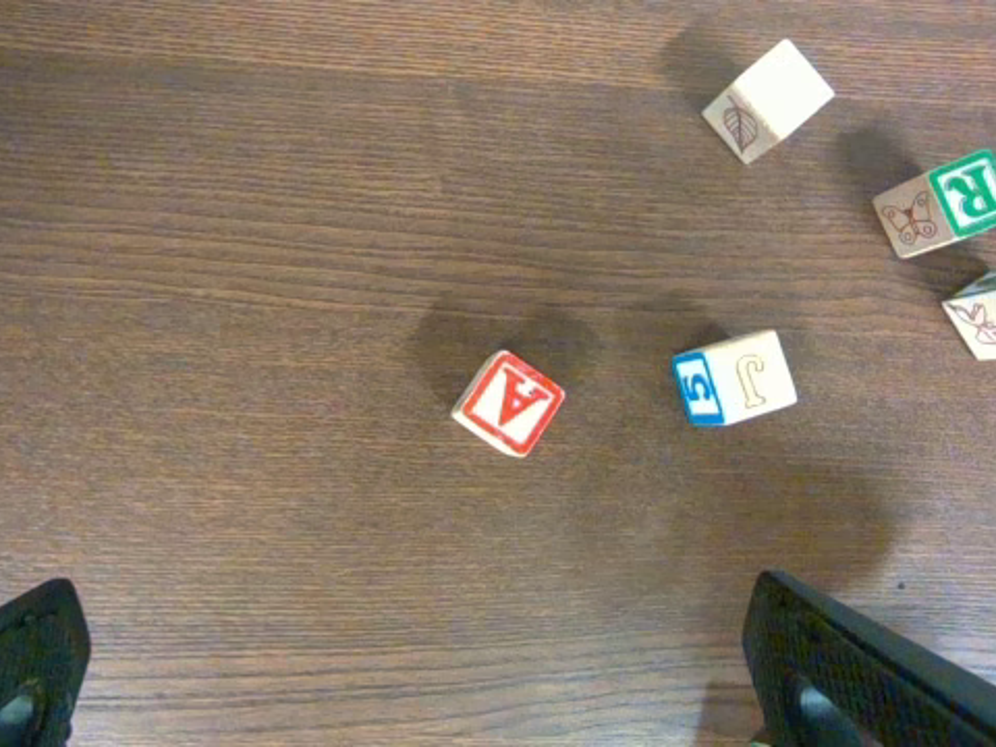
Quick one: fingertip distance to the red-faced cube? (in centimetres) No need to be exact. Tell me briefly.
Around 16 cm, I'd say.
